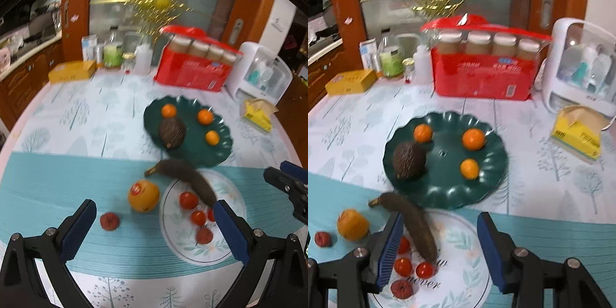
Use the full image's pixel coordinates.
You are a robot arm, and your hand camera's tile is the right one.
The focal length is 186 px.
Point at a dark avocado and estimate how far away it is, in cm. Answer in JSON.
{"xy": [409, 159], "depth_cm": 31.4}
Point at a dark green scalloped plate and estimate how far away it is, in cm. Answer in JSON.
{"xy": [482, 190], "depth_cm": 30.8}
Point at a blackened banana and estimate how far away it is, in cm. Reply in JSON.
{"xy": [410, 220], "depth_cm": 27.3}
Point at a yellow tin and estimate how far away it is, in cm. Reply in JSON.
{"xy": [351, 82], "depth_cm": 54.2}
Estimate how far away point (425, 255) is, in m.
0.249
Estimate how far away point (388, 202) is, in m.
0.298
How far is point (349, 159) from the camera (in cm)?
39.2
